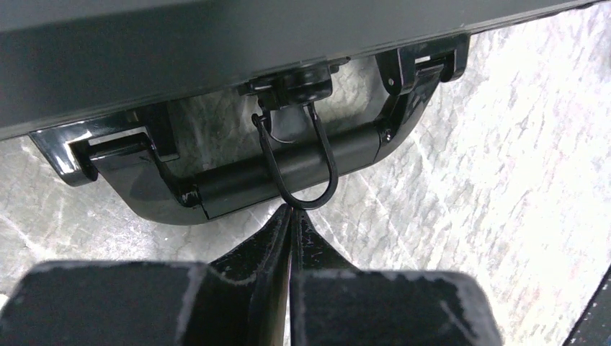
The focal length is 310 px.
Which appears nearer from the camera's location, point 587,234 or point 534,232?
point 534,232

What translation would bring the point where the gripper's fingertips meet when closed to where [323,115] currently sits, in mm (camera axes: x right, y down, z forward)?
(16, -49, 15)

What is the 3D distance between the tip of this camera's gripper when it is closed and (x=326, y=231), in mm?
39

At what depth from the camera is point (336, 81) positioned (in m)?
0.163

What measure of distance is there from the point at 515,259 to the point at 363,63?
205mm

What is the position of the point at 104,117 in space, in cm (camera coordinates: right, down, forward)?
(-5.6, -1.6, 8.6)

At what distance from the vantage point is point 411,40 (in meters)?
0.078

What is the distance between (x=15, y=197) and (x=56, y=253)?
28 mm

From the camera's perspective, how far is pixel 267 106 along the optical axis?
0.379 ft

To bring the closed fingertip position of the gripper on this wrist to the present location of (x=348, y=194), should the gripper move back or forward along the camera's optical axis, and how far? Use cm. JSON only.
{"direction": "forward", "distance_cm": 3.1}

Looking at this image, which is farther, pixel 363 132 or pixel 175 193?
pixel 363 132

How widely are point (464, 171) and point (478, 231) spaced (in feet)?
0.165

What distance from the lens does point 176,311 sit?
3.1 cm

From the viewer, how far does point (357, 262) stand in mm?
193

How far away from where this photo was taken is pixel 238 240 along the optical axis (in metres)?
0.163

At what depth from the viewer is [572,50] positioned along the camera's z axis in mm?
223

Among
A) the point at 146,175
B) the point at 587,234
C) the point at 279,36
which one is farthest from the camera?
the point at 587,234

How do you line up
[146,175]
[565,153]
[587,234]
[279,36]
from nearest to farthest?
[279,36] → [146,175] → [565,153] → [587,234]

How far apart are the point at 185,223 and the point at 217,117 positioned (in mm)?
51

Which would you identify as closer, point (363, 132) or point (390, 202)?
point (363, 132)

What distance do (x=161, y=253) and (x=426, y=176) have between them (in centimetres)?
15.9

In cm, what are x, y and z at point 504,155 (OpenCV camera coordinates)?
(14.2, -1.4, 22.0)

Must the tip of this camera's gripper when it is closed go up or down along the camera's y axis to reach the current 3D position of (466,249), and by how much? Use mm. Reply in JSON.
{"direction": "down", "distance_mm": 36}

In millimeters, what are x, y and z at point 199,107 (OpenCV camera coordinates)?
(-48, -31, 143)

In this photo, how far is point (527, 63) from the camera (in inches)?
8.27

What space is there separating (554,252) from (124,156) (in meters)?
0.327

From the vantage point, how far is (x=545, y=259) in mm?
262
